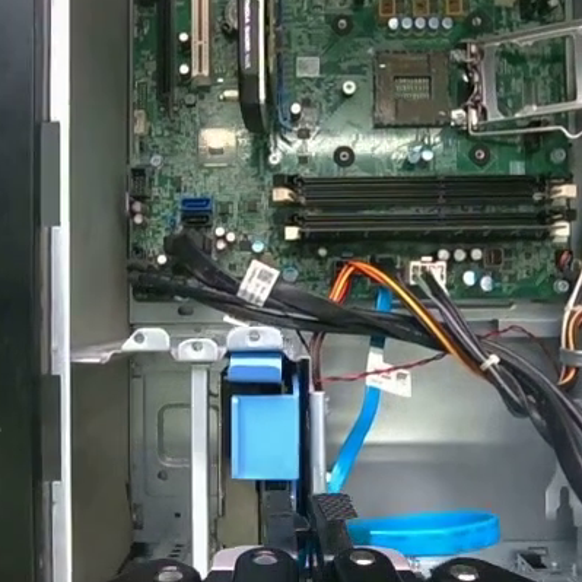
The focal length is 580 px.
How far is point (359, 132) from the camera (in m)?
0.324
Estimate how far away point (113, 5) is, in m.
0.300
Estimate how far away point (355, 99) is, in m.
0.325
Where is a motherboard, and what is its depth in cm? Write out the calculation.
Pixel: (309, 130)
Edges: (133, 122), (560, 122)
Size in the image = 560 - 133 = 427 px
True size: about 23.3 cm
Depth = focal length * true size / size in the image = 580 * 23.3 / 427 = 31.6 cm
